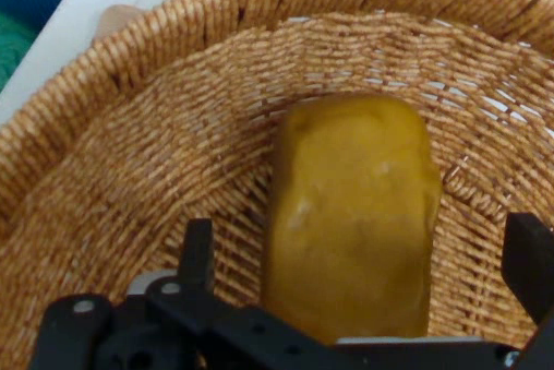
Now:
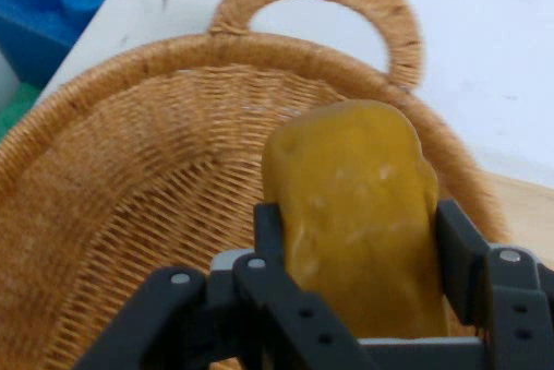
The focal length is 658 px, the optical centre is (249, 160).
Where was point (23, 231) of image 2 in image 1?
[19, 290]
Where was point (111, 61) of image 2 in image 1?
[185, 1]
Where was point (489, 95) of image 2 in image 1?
out of view
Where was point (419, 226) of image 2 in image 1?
moved
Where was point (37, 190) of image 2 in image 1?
[43, 221]
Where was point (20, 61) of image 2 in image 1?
out of view
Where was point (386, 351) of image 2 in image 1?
on the gripper
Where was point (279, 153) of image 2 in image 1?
moved
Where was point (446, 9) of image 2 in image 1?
out of view
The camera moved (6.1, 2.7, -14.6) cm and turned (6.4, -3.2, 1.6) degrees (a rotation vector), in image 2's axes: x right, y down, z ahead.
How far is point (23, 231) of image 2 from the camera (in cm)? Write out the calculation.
In image 1: (19, 290)
Lens distortion: small
With the camera's turn undone = (19, 290) rotated by (-6.4, 3.2, -1.6) degrees = (58, 371)
Shift in y = 371 - 231 = 140 px
Pixels from centre = 371 - 160 = 211 px
Depth = (focal length × move down - pixels from centre × move ahead) / shift = (658 × 2.7 - 211 × (-14.6)) / 140 = (1776.6 - (-3080.6)) / 140 = 4857.2 / 140 = 34.7 cm
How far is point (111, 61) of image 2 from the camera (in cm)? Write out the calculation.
In image 1: (185, 1)
Lens distortion: small
With the camera's turn undone = (185, 1) rotated by (-6.4, 3.2, -1.6) degrees = (220, 79)
Shift in x = 220 - 111 = 109 px
Pixels from centre = 220 - 249 = -29 px
Depth = (focal length × move right - pixels from centre × move ahead) / shift = (658 × 6.1 - (-29) × (-14.6)) / 109 = (4013.8 - 423.4) / 109 = 3590.4 / 109 = 32.9 cm
